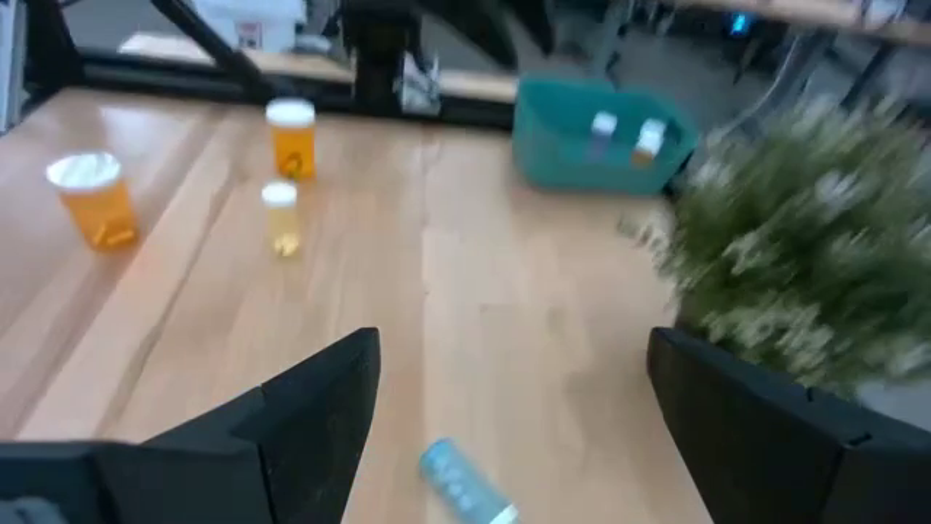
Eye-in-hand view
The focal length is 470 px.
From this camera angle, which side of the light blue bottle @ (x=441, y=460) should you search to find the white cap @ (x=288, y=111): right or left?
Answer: left
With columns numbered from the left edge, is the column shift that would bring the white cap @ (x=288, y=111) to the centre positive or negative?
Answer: positive
